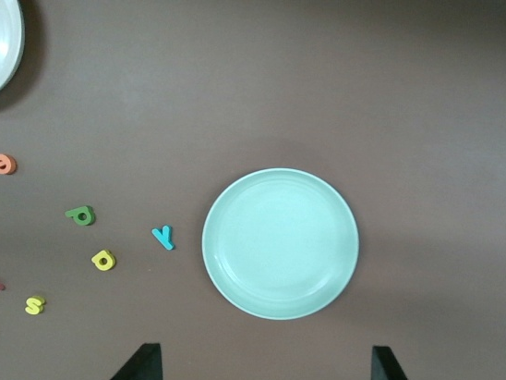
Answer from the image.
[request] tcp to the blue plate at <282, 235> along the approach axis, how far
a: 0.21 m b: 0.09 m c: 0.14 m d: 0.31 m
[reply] d
